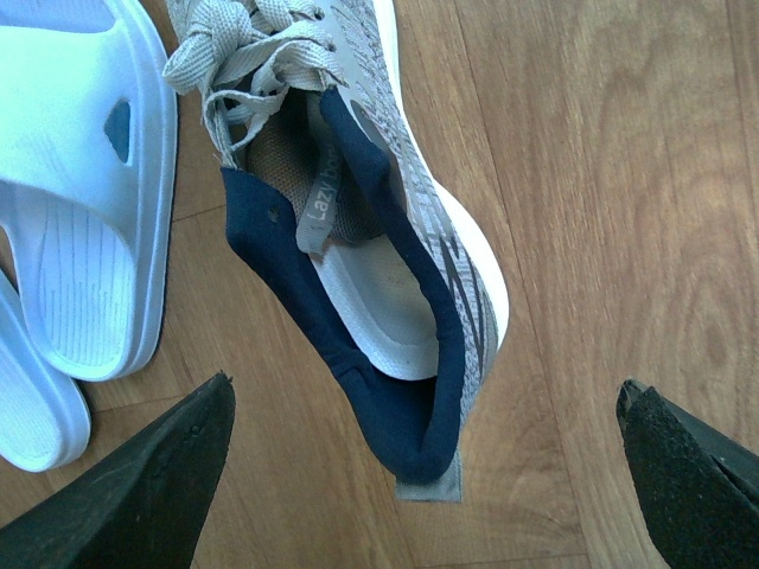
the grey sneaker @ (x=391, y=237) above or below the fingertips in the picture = above
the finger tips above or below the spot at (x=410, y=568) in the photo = above
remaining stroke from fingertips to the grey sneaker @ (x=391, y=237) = 5.9 cm
